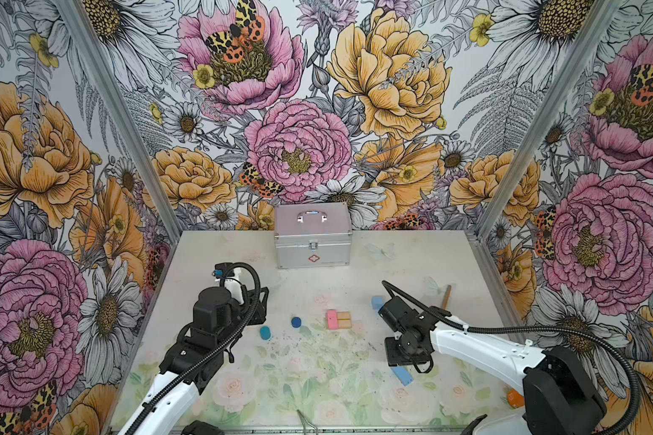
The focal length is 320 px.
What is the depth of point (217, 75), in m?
0.841
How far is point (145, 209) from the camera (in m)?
1.042
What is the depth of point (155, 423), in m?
0.458
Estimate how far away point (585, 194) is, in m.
0.808
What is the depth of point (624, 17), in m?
0.698
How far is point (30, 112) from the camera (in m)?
0.625
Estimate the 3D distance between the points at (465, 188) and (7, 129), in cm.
121.5
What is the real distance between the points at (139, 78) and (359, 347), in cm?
94.5
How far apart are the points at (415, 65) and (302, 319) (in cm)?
76.6
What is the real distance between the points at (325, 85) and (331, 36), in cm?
11.5
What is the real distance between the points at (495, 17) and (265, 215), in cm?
86.0
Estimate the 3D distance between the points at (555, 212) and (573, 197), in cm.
6.8
